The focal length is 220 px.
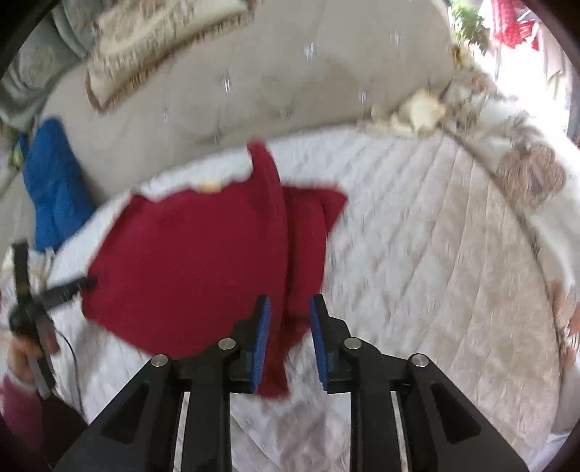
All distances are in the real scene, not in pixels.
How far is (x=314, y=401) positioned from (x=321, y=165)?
0.28 m

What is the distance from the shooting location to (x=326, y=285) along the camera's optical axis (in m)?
0.19

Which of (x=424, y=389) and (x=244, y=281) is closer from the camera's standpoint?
(x=424, y=389)

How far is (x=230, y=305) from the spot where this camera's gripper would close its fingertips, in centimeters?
7.7

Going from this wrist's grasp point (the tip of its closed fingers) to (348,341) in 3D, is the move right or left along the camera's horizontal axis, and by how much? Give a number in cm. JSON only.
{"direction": "right", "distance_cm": 2.1}

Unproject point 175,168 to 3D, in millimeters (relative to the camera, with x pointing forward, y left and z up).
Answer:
(450, 272, 175)

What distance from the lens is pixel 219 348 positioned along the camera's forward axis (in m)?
0.07

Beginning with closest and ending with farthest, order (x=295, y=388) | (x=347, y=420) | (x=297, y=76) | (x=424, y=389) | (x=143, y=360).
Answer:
(x=424, y=389), (x=347, y=420), (x=295, y=388), (x=143, y=360), (x=297, y=76)

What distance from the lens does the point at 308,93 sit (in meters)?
0.33

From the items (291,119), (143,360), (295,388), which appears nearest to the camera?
(295,388)

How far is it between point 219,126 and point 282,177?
0.21 m

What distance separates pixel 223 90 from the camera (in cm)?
32.4

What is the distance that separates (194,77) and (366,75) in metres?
0.32

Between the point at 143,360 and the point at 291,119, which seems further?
the point at 291,119

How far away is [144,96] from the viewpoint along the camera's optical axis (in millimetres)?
327

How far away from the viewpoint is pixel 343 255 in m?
0.21

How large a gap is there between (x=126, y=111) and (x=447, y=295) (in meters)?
0.66

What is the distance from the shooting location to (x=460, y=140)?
0.28 metres

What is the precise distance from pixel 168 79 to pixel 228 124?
0.18m

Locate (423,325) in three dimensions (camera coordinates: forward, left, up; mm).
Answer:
(146, -106, -66)

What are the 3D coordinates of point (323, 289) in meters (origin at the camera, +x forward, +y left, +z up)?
(0.191, -0.028, -0.040)

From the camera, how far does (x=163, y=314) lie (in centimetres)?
18.2

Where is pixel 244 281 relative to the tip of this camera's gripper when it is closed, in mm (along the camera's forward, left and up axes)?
(61, 42, 3)

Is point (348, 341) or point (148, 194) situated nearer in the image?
point (348, 341)

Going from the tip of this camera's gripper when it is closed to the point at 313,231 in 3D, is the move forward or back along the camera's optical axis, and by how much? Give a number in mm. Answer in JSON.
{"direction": "forward", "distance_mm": 66}

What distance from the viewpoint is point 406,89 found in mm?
302

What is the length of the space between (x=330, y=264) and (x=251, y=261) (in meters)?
0.07
